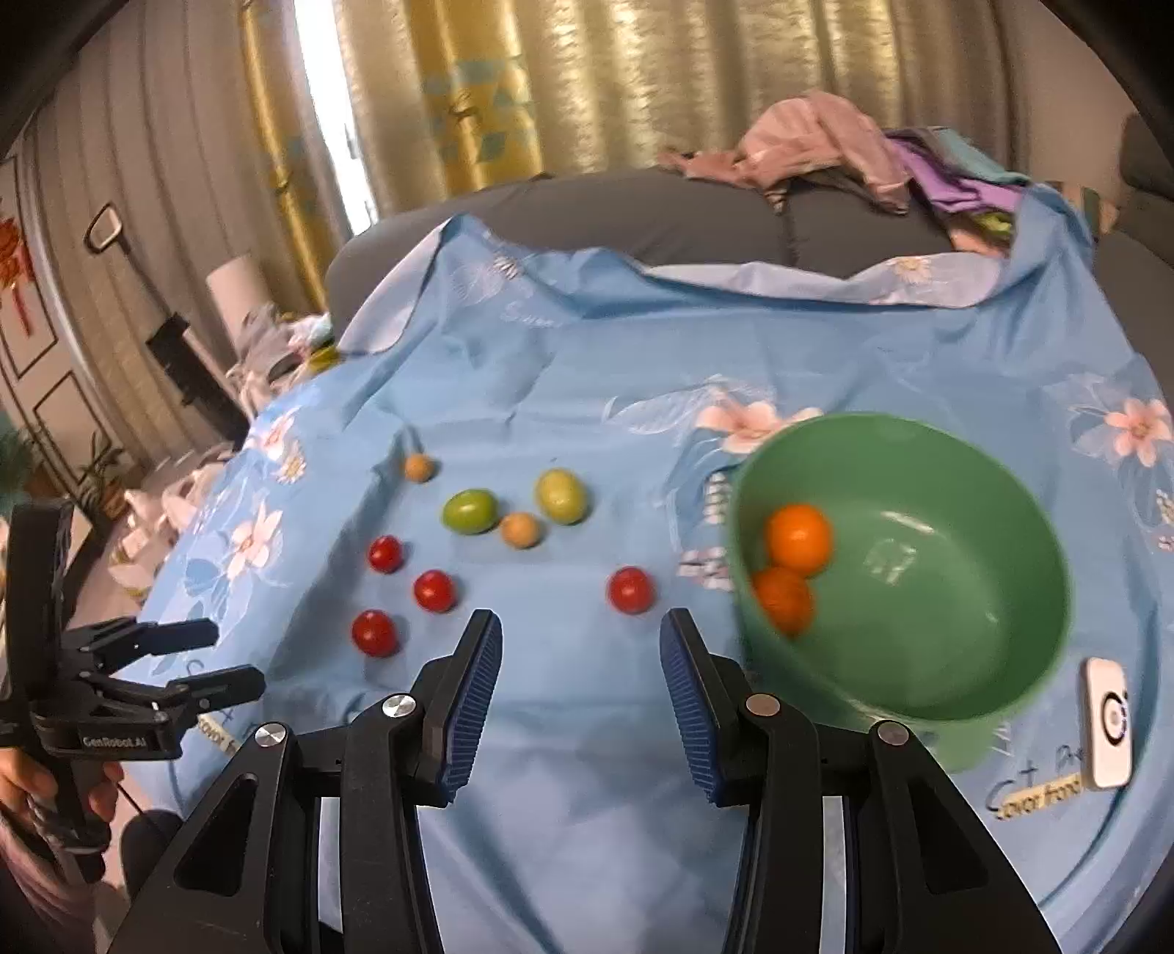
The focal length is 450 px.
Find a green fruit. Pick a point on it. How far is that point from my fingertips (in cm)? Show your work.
Where the fingertips would meet: at (588, 627), depth ≈ 12.9 cm
Green fruit: at (470, 511), depth ≈ 32.0 cm
Forward = object depth − fingertip depth = 32.0 − 12.9 = 19.1 cm
Right of the fingertips ≈ -8.4 cm
Down from the fingertips ≈ -3.0 cm
Total distance = √(forward² + right² + down²) = √(19.1² + (-8.4)² + (-3.0)²) = 21.1 cm
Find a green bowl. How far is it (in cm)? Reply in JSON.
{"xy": [939, 624], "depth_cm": 20.4}
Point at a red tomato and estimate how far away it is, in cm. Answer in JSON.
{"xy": [373, 630], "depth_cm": 25.6}
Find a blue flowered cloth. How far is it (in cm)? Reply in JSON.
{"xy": [519, 362], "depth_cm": 46.2}
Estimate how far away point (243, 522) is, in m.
0.385
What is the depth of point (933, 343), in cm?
39.5
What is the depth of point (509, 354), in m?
0.476
